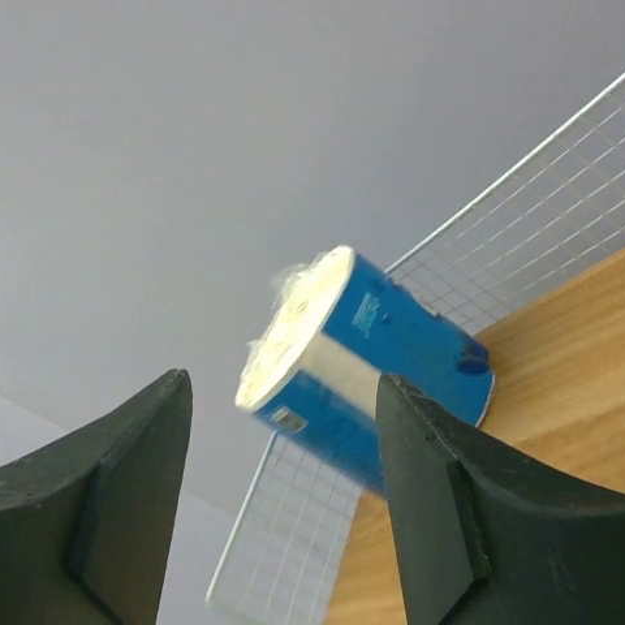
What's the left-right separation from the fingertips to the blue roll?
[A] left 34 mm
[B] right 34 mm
B
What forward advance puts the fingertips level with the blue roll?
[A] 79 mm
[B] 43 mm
A
